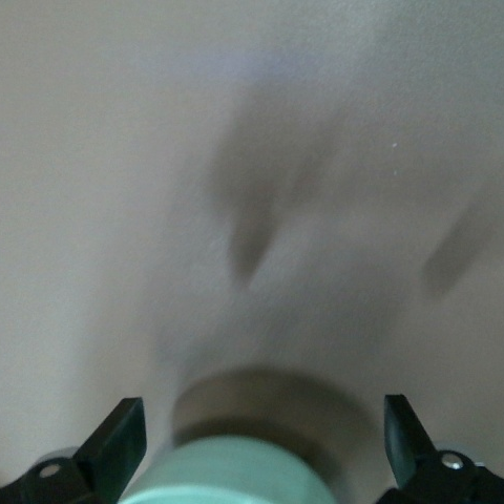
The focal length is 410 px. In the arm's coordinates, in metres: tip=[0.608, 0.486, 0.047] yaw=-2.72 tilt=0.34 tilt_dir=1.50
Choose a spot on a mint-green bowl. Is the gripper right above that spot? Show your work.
Mint-green bowl: pixel (219, 469)
Where the gripper would land: (286, 332)
Offset right in the picture ≈ -0.026 m
Offset up in the picture ≈ -0.054 m
Picture right, in the arm's axes = (cos(yaw), sin(yaw)) = (cos(-2.72), sin(-2.72)) = (-0.912, -0.409)
Picture up, in the arm's axes = (-sin(yaw), cos(yaw)) = (0.409, -0.912)
Move = offset right × picture right + offset up × picture up = -0.026 × (-0.912, -0.409) + (-0.054) × (0.409, -0.912) = (0.002, 0.060) m
New position = tip + move = (0.608, 0.486) + (0.002, 0.060) = (0.610, 0.546) m
Length of the move = √(0.002² + 0.060²) = 0.060 m
Lined up (within 0.02 m)? 0.060 ≥ 0.02, so no
